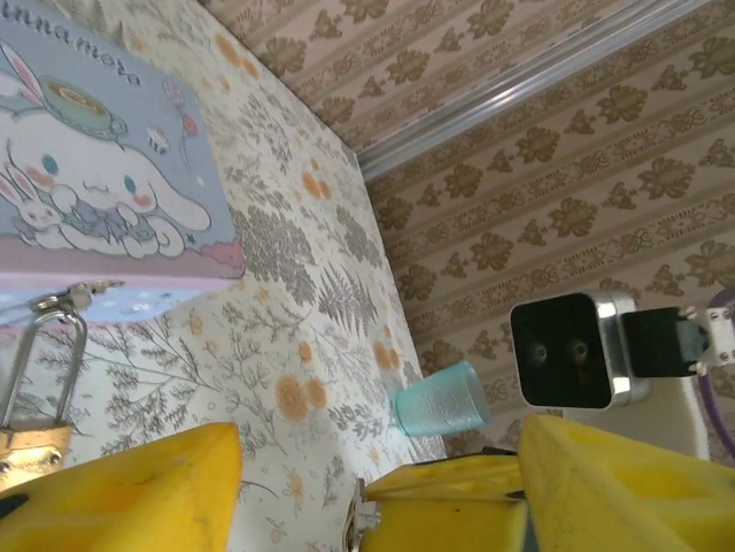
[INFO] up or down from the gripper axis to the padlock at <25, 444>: down
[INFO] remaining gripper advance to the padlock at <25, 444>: 6cm
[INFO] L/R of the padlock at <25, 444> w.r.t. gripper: left
